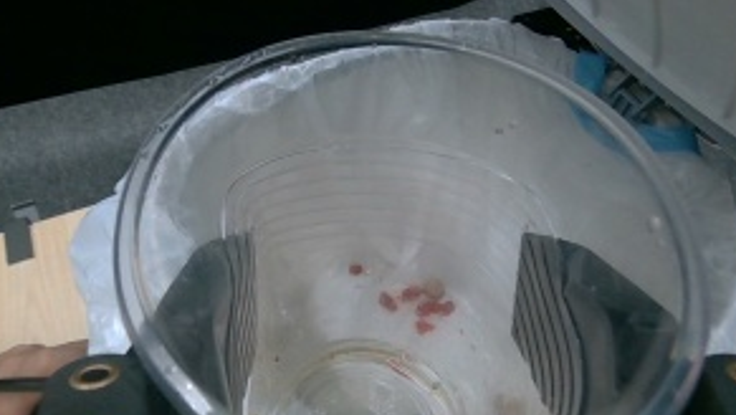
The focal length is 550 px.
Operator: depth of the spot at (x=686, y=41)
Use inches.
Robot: That's 8 inches.
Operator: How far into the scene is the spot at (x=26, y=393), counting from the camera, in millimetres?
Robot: It's about 263 millimetres away.
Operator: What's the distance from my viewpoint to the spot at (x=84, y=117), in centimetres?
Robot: About 140 centimetres from the camera.
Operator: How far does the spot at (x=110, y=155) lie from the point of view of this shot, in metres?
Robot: The camera is 1.33 metres from the spot at (x=110, y=155).
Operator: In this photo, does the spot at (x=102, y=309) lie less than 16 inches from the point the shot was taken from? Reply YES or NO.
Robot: YES.
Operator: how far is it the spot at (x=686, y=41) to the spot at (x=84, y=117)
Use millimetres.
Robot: They're about 1481 millimetres apart.
